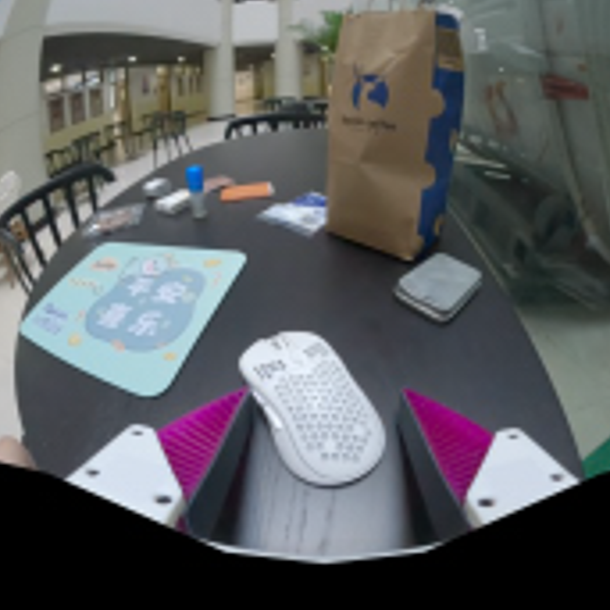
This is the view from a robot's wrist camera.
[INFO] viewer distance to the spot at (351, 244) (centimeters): 38.5
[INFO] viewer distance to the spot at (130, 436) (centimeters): 9.7
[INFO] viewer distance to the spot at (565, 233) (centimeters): 103.2
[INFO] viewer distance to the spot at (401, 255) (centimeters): 34.9
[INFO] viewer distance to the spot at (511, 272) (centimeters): 136.6
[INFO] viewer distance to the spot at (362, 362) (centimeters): 23.9
